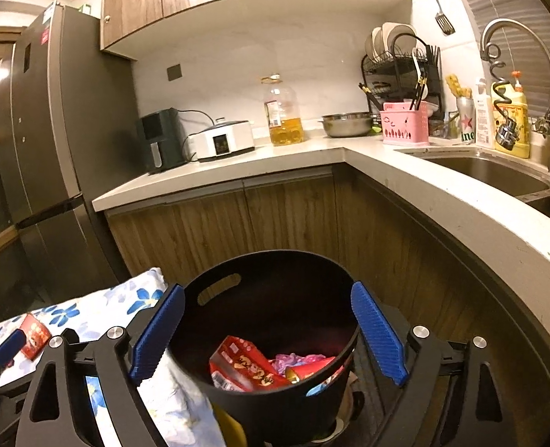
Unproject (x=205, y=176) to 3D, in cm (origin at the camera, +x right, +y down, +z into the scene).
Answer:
(-22.6, -15.4, 72.9)

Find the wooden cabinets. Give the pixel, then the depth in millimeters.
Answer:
[290, 224], 811 millimeters

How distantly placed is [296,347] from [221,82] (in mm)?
1260

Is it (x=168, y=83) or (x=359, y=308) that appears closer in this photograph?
(x=359, y=308)

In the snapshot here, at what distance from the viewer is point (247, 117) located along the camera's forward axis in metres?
1.168

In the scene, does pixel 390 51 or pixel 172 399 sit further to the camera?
pixel 390 51

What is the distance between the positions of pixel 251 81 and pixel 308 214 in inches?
32.38

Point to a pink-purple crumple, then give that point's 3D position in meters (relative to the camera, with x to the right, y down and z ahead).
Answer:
(293, 361), at (0.037, 0.262, 0.392)

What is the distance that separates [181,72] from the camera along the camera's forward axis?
1054mm

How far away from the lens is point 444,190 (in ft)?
0.751

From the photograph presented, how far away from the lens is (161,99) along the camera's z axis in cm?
110.9

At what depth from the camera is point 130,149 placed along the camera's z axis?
105.1 centimetres

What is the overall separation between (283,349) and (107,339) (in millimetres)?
407

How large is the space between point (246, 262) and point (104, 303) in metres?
0.362

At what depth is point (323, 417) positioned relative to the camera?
0.742 feet

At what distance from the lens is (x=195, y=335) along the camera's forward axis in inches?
11.41

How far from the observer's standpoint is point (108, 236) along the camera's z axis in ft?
2.736

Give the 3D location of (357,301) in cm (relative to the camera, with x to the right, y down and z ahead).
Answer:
(4.2, 3.9, 10.9)

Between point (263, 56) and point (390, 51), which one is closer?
point (390, 51)
